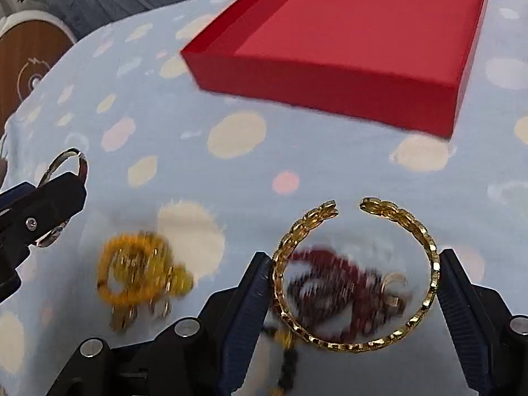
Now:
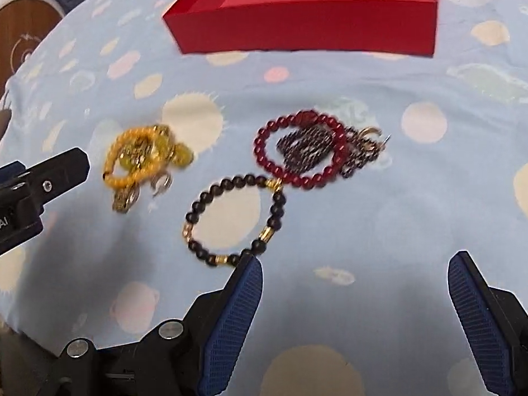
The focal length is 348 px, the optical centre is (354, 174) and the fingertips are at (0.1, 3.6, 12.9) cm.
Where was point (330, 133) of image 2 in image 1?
[348, 284]
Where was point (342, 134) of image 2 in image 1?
[362, 284]
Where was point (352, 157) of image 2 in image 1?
[374, 312]
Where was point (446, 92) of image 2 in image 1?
[487, 228]
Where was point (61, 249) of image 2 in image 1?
[60, 354]
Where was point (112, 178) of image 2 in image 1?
[106, 290]
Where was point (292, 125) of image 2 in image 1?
[305, 262]
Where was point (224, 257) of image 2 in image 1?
out of view
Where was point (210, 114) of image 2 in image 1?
[211, 232]
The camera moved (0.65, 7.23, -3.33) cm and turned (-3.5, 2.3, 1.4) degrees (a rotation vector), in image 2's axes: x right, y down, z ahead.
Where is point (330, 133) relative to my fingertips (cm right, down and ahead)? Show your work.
In image 1: (348, 284)
Lens distortion: small
Corrected for the turn = (348, 284) rotated by (3.5, -2.3, -1.4) degrees = (337, 261)
Shift in y = 261 - 133 = 128 px
Pixels from centre = 261 - 174 = 87 px
Depth = (focal length * move down - pixels from centre * move ahead) / shift = (348 * 7.23 - 87 * (-3.33)) / 128 = (2516.04 - (-289.71)) / 128 = 2805.75 / 128 = 21.9 cm
Right of the camera = (x - centre x) * depth / focal length = (330 - 354) * 21.9 / 348 = -1.5 cm
Down from the camera = (y - centre y) * depth / focal length = (133 - 174) * 21.9 / 348 = -2.6 cm
From the fingertips = (right, down, depth) - fingertips = (-1.5, -2.6, 21.9) - (0.1, 3.6, 12.9) = (-1.6, -6.2, 9.0) cm
Between the fingers? no
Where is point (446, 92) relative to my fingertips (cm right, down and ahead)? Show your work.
In image 1: (487, 228)
Lens distortion: small
Corrected for the turn = (487, 228) rotated by (3.5, -2.3, -1.4) degrees = (471, 203)
Shift in y = 203 - 92 = 111 px
Pixels from centre = 203 - 174 = 29 px
Depth = (focal length * move down - pixels from centre * move ahead) / shift = (348 * 7.23 - 29 * (-3.33)) / 111 = (2516.04 - (-96.57)) / 111 = 2612.61 / 111 = 23.5 cm
Right of the camera ~ 6.5 cm
Down from the camera ~ -5.8 cm
From the fingertips = (right, down, depth) - fingertips = (6.5, -5.8, 23.5) - (0.1, 3.6, 12.9) = (6.4, -9.4, 10.6) cm
Between the fingers? no
